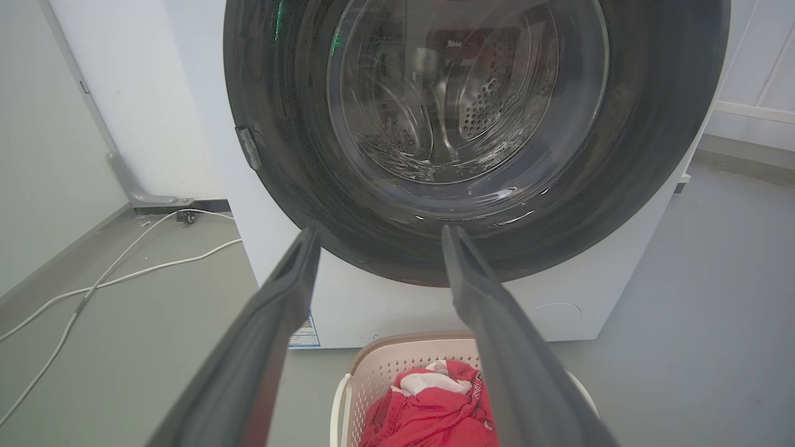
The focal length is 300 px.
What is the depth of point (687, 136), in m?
0.308
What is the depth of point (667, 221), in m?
0.917
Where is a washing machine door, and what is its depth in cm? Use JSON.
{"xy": [652, 156], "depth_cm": 32.5}
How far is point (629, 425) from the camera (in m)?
0.470
